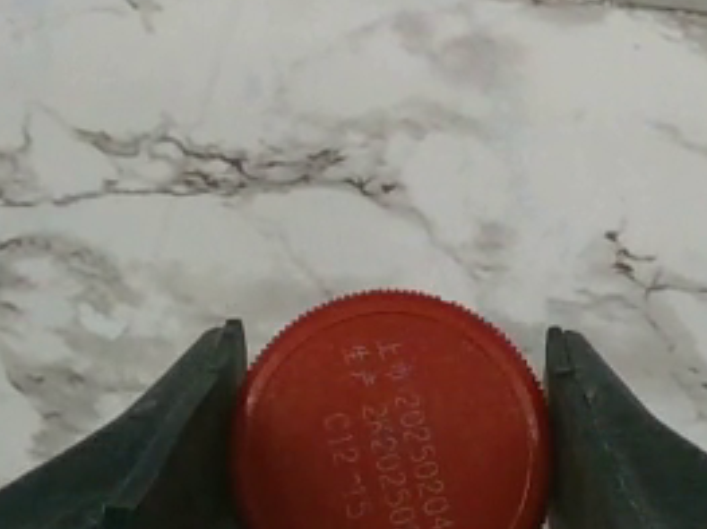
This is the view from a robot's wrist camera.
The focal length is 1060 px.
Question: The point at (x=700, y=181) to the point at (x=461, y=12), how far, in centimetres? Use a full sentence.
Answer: The actual distance between the point at (x=700, y=181) and the point at (x=461, y=12) is close to 9.3 cm.

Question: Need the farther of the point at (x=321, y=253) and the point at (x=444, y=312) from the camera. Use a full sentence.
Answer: Between the point at (x=321, y=253) and the point at (x=444, y=312), the greater distance from the camera belongs to the point at (x=321, y=253).

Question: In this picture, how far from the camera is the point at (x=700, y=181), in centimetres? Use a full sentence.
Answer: From the look of it, the point at (x=700, y=181) is 29.8 cm from the camera.

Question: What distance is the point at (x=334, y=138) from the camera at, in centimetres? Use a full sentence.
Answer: The estimated depth of the point at (x=334, y=138) from the camera is 31.9 cm.

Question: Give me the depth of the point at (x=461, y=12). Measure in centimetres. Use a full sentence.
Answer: The camera sees the point at (x=461, y=12) at a depth of 33.1 cm.

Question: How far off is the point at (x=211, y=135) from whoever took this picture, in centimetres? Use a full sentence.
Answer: Looking through the camera, the point at (x=211, y=135) is about 32.5 cm away.

